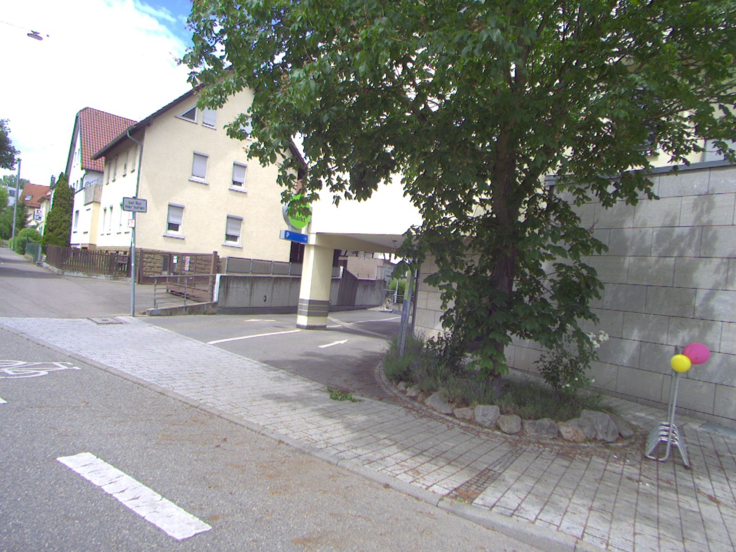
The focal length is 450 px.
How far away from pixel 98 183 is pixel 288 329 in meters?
24.1

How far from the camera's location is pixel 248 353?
8.73 metres

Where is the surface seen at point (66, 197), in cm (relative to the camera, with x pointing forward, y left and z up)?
(3532, 2379, 598)

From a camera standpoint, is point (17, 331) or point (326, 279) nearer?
point (17, 331)

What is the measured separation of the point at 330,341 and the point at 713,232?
8291 millimetres

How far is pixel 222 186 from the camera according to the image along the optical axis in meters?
25.6

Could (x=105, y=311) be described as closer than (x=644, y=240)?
No

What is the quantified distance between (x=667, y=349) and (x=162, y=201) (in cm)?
2276

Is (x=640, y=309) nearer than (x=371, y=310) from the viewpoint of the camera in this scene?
Yes

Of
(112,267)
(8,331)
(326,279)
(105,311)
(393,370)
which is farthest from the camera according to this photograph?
(112,267)

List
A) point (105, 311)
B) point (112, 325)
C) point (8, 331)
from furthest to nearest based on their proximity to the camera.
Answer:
point (105, 311)
point (112, 325)
point (8, 331)

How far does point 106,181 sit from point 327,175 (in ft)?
94.3

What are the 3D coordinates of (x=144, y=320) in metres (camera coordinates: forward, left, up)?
(10.88, 5.45, -1.06)

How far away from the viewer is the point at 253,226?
26928 mm

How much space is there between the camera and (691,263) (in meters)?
8.08

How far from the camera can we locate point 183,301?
15.9 metres

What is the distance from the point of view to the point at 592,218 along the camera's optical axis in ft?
31.0

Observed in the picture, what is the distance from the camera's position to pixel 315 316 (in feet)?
47.2

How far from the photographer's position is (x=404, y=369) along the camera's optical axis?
723 centimetres

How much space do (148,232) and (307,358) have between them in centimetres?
1772

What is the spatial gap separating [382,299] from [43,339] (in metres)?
27.2

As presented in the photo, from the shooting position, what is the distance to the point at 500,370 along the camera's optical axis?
6183 millimetres

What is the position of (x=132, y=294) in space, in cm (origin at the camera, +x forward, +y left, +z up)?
(1705, 900, -67)
